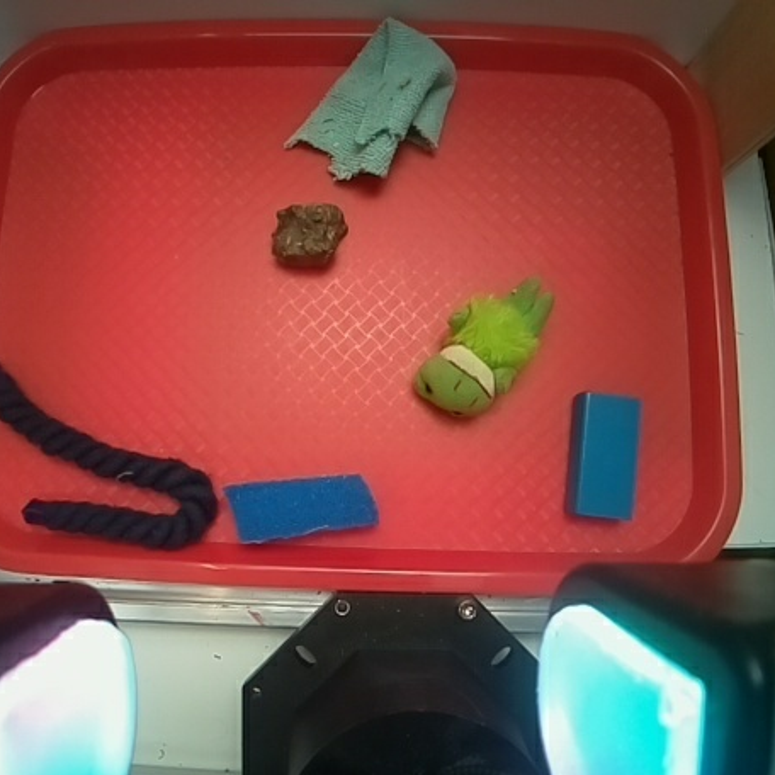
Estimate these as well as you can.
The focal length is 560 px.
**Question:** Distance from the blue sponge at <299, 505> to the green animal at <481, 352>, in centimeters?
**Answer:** I get 11.4 centimeters.

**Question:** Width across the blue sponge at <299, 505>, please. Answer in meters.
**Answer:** Maybe 0.027 meters.

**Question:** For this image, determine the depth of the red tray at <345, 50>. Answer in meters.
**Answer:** 0.303 meters from the camera.

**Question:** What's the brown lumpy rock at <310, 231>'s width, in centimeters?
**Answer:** Roughly 3.7 centimeters.

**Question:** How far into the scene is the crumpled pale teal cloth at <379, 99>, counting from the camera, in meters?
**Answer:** It's roughly 0.291 meters from the lens.

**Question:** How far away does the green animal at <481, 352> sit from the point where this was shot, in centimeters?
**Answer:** Close to 26.4 centimeters.

